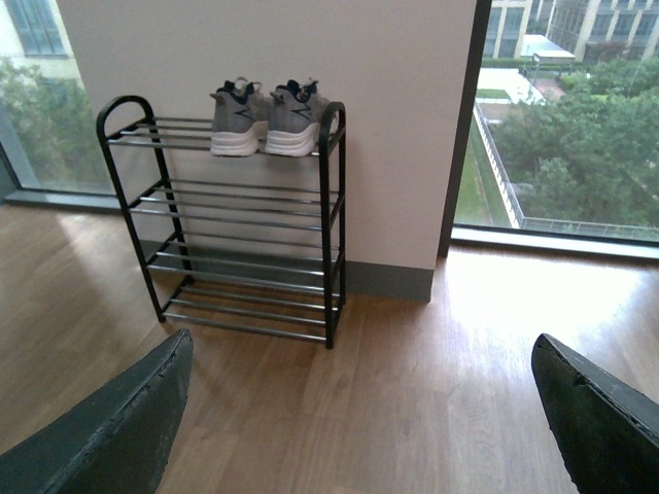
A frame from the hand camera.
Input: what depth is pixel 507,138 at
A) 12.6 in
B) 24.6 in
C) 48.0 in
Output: C) 48.0 in
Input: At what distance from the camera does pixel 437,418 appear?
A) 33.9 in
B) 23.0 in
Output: A) 33.9 in
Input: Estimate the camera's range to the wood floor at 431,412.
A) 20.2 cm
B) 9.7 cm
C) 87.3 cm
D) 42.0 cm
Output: C) 87.3 cm
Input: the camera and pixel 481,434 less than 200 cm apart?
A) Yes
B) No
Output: A) Yes
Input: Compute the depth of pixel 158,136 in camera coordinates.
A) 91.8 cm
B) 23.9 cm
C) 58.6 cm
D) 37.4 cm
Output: A) 91.8 cm
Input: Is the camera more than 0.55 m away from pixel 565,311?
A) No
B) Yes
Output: B) Yes
